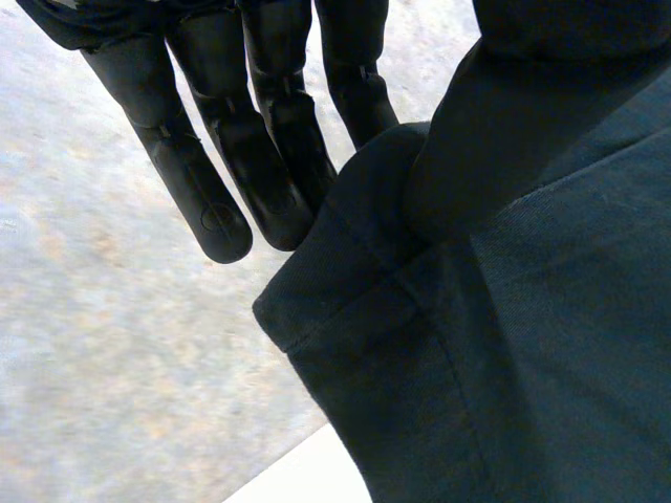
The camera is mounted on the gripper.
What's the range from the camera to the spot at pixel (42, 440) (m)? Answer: About 0.530 m.
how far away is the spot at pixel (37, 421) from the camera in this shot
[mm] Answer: About 530 mm.
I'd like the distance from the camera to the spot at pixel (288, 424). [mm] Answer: About 643 mm.
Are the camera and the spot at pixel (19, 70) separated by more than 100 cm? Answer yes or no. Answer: No.
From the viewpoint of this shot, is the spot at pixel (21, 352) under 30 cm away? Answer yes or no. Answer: No.
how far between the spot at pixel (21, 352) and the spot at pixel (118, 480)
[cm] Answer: About 21.4 cm.
